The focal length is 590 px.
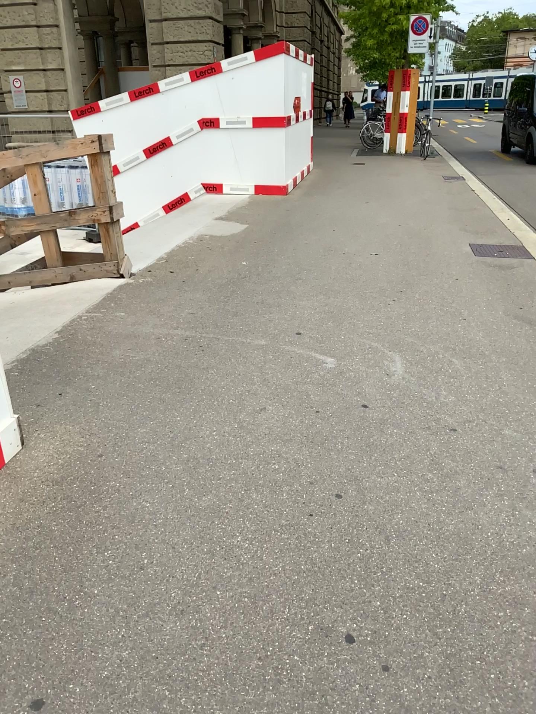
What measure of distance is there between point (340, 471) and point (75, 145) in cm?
350

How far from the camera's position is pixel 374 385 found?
10.1 feet

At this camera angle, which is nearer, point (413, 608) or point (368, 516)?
point (413, 608)

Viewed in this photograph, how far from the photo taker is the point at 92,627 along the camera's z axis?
1.68 m

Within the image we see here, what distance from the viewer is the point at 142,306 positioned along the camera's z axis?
4.18 meters

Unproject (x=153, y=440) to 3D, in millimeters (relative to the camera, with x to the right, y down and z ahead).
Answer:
(-505, 375, 2590)

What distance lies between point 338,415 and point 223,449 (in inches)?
23.2

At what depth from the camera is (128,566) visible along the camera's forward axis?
74.7 inches

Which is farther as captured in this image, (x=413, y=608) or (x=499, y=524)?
(x=499, y=524)

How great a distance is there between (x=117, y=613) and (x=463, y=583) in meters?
1.05

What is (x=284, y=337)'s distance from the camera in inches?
144

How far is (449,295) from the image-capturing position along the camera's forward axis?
442 cm

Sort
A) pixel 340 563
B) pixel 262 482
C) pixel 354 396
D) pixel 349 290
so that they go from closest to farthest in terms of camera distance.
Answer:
pixel 340 563, pixel 262 482, pixel 354 396, pixel 349 290

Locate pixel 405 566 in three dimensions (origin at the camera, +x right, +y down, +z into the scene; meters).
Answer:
(0.44, 0.68, 1.90)

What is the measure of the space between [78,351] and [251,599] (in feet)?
6.97

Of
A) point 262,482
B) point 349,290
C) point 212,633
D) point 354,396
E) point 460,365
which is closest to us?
point 212,633

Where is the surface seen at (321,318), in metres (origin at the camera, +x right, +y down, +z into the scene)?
(0.35, -0.25, 3.98)

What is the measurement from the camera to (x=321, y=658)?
1.59 m

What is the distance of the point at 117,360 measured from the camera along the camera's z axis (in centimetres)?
335

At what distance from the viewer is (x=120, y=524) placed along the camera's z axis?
2.08 metres

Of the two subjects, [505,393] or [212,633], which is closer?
[212,633]

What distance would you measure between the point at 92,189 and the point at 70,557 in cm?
344

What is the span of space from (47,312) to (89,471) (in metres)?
2.01
